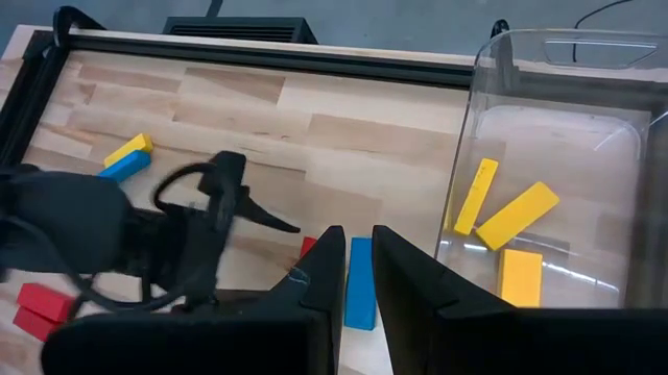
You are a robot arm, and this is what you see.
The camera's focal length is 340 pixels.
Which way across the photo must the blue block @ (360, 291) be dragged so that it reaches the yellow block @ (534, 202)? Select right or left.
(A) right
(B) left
(A)
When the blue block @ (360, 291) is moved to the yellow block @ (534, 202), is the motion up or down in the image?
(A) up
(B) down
(A)
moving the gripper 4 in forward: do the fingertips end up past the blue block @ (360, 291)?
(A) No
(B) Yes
(A)
